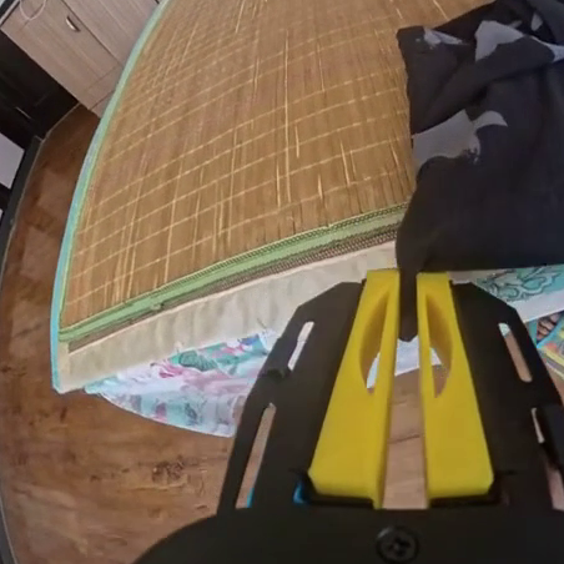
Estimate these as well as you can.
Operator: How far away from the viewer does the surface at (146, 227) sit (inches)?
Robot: Approximately 13.6 in
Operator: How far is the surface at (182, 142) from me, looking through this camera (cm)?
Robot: Approximately 37.1 cm
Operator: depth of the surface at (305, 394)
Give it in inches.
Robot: Approximately 3.2 in
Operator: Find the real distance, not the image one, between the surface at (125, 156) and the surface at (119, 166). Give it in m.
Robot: Approximately 0.014 m
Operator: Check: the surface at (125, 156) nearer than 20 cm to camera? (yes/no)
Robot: No
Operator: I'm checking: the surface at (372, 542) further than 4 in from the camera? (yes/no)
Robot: No
